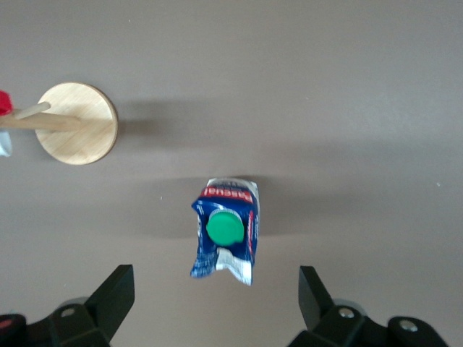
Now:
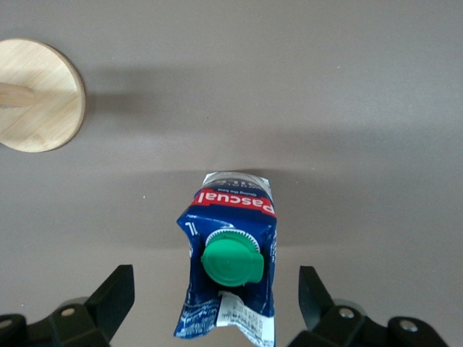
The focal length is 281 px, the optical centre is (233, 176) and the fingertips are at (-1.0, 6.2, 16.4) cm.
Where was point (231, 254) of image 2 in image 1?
[225, 225]
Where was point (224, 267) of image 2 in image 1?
[220, 232]
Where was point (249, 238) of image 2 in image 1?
[235, 215]
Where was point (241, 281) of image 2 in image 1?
[230, 240]
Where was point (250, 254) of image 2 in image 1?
[236, 225]
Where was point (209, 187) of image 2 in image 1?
[211, 186]
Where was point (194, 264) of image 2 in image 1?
[202, 232]
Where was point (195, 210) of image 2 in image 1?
[202, 199]
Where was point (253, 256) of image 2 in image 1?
[238, 226]
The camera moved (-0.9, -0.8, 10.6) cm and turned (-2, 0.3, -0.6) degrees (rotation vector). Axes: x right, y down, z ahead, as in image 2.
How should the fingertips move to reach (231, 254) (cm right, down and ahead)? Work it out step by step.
Same point in image 1: (225, 225)
Lens distortion: small
Corrected for the turn = (225, 225) rotated by (2, -0.3, 0.6) degrees = (223, 215)
Parallax in y = 215 − 254 = -39 px
Pixels from centre = 215 − 176 = 39 px
Depth = (focal length × move down − pixels from centre × move ahead) / parallax = (281 × (-0.8) − 39 × 10.6) / (-39) = (-224.8 − 413.4) / (-39) = -638.2 / (-39) = 16.4 cm
Right of the camera = (x − centre x) × depth / focal length = (231 − 233) × 16.4 / 281 = -0.1 cm
Down from the camera = (y − centre y) × depth / focal length = (254 − 176) × 16.4 / 281 = 4.6 cm
Offset = (right, down, depth) − fingertips = (-0.1, 4.6, 16.4) − (-1.0, 6.2, 16.4) = (0.9, -1.6, 0.0) cm
Would the fingertips close on that exact spot? maybe
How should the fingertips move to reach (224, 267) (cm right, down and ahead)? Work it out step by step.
Same point in image 1: (220, 232)
Lens distortion: small
Corrected for the turn = (220, 232) rotated by (2, -0.3, 0.6) degrees = (218, 222)
Parallax in y = 222 − 267 = -45 px
Pixels from centre = 222 − 176 = 46 px
Depth = (focal length × move down − pixels from centre × move ahead) / parallax = (281 × (-0.8) − 46 × 10.6) / (-45) = (-224.8 − 487.6) / (-45) = -712.4 / (-45) = 15.8 cm
Right of the camera = (x − centre x) × depth / focal length = (224 − 233) × 15.8 / 281 = -0.5 cm
Down from the camera = (y − centre y) × depth / focal length = (267 − 176) × 15.8 / 281 = 5.1 cm
Offset = (right, down, depth) − fingertips = (-0.5, 5.1, 15.8) − (-1.0, 6.2, 16.4) = (0.5, -1.1, -0.6) cm
Would the fingertips close on that exact spot? maybe
